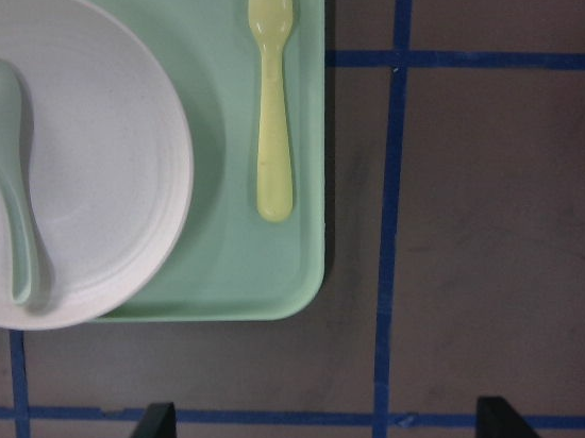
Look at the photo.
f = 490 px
How much higher or lower than the tool line is the plate seen at (103, 157), as seen by the wrist camera?
a. up 4 inches b. down 4 inches
Answer: a.
left shift needed to align gripper with the fork seen at (274, 105)?
a. No b. Yes
Answer: b.
what sideways move puts the gripper in line with the plate seen at (103, 157)?
a. right 5 inches b. left 5 inches
Answer: b.
How deep is the plate seen at (103, 157) relative to the fingertips, in the gripper's pointing direction?
a. 10 inches b. 6 inches
Answer: b.
